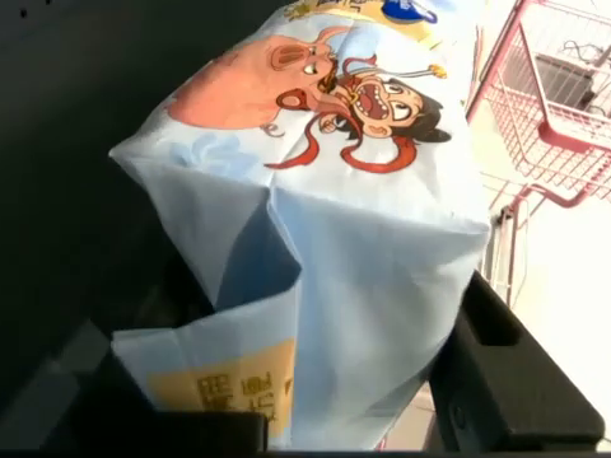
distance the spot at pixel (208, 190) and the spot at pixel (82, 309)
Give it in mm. approximately 159 millimetres
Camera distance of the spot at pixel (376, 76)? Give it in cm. approximately 9.8 centimetres
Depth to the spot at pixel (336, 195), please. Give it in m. approximately 0.073 metres
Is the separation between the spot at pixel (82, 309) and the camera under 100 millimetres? no
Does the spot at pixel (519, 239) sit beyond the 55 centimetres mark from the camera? yes
